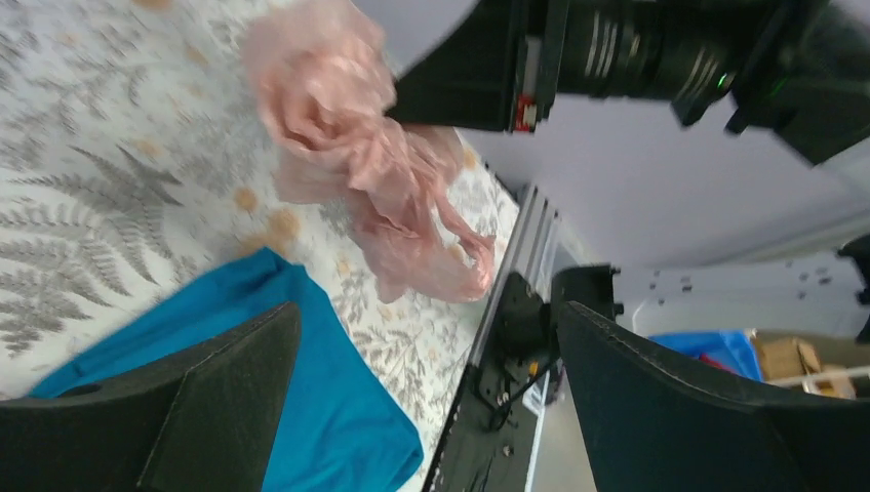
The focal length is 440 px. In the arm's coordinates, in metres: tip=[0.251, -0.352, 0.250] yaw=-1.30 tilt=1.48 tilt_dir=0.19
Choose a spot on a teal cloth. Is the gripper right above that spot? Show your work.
Teal cloth: at (346, 448)
Where the gripper would land: (206, 418)
Error right in the image: about 0.103 m
Error up in the image: about -0.009 m
Image right, in the arm's axes = (cos(yaw), sin(yaw)) = (cos(-1.30), sin(-1.30)) = (0.267, -0.964)
Image up, in the arm's axes = (-sin(yaw), cos(yaw)) = (0.964, 0.267)
Move = error right * image right + error up * image up = 0.103 * (0.267, -0.964) + (-0.009) * (0.964, 0.267) = (0.019, -0.102) m
New position = tip + move = (0.251, -0.352) + (0.019, -0.102) = (0.270, -0.454) m
Distance to move = sqrt(0.019^2 + (-0.102)^2) = 0.104 m
Lined up (within 0.02 m)? 0.104 >= 0.02, so no
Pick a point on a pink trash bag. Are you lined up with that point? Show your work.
Pink trash bag: at (372, 163)
Where the gripper would land: (206, 418)
Error right in the image: about -0.002 m
Error up in the image: about 0.096 m
Image right, in the arm's axes = (cos(yaw), sin(yaw)) = (cos(-1.30), sin(-1.30)) = (0.267, -0.964)
Image up, in the arm's axes = (-sin(yaw), cos(yaw)) = (0.964, 0.267)
Move = error right * image right + error up * image up = -0.002 * (0.267, -0.964) + 0.096 * (0.964, 0.267) = (0.092, 0.028) m
New position = tip + move = (0.251, -0.352) + (0.092, 0.028) = (0.343, -0.324) m
Distance to move = sqrt(0.092^2 + 0.028^2) = 0.096 m
Lined up (within 0.02 m)? 0.096 >= 0.02, so no
